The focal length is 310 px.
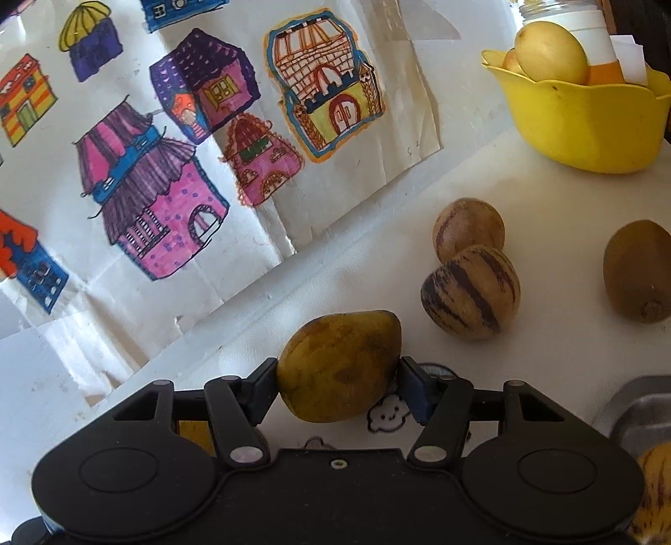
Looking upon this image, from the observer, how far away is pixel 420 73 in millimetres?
217

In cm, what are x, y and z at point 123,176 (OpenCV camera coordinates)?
(-12.5, -6.6, 14.3)

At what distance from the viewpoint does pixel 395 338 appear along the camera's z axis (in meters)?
0.131

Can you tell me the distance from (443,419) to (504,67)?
320 millimetres

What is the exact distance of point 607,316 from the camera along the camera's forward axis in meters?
0.129

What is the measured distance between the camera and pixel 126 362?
17.4cm

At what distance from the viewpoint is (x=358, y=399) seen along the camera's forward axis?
0.118 m

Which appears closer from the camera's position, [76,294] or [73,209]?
[73,209]

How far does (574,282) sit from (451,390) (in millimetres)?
132

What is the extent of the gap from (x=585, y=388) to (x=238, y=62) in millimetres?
262

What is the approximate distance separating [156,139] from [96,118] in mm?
42

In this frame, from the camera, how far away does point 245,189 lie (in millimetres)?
182

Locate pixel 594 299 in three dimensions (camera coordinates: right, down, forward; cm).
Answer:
(15.0, 0.6, 13.9)

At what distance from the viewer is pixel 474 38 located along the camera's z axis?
0.223m

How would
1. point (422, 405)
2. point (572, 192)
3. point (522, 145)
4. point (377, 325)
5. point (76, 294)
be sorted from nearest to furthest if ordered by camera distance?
1. point (422, 405)
2. point (377, 325)
3. point (76, 294)
4. point (572, 192)
5. point (522, 145)

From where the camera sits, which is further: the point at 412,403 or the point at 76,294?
the point at 76,294

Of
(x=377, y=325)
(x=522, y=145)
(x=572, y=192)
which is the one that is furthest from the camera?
(x=522, y=145)

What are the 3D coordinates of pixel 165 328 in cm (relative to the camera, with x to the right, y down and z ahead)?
(-11.7, 2.6, 18.9)

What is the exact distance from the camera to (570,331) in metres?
0.136

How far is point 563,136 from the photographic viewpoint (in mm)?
184

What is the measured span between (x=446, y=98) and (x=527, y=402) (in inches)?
10.90

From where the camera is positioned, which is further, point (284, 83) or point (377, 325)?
point (284, 83)

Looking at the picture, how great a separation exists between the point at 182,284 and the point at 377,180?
0.542 feet
